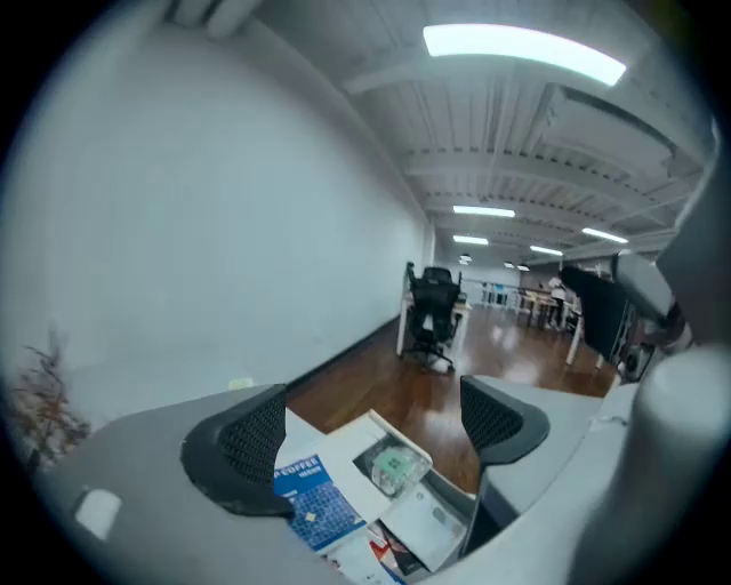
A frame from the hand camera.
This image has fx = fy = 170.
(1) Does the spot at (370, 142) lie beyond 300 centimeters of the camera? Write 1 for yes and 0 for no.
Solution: 0
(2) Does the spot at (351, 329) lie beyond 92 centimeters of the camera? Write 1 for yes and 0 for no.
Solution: 1
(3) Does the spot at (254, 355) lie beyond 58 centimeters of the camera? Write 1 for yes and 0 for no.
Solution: 1
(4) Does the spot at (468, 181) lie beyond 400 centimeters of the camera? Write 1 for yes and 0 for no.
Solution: 0
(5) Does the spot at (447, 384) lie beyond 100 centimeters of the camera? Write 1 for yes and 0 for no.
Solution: 1
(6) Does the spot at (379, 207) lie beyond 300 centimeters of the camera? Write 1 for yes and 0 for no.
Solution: 0
